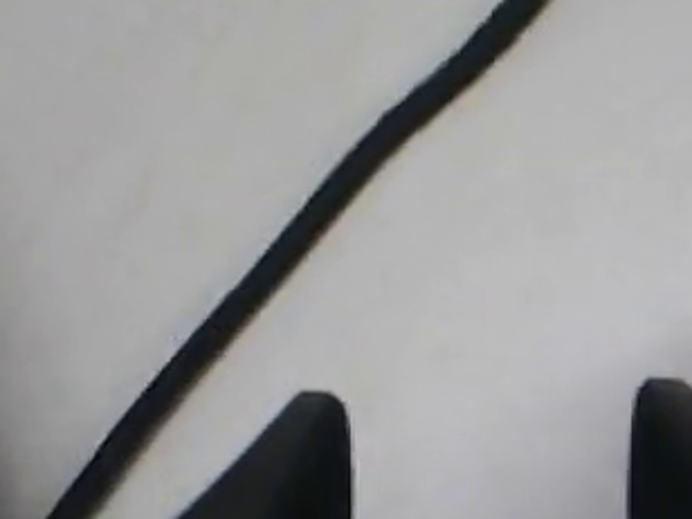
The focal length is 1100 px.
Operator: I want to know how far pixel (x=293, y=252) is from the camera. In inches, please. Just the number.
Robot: 9.8
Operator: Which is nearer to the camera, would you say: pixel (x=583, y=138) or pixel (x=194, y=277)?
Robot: pixel (x=583, y=138)
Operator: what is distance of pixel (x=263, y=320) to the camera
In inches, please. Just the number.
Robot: 9.9
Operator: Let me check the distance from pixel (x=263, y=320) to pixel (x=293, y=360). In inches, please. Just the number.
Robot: 0.5
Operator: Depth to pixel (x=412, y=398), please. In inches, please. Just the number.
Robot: 9.3
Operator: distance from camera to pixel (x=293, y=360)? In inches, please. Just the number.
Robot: 9.8
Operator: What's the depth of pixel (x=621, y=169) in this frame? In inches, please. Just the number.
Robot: 8.6
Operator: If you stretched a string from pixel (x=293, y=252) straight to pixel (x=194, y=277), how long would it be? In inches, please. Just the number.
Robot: 1.0
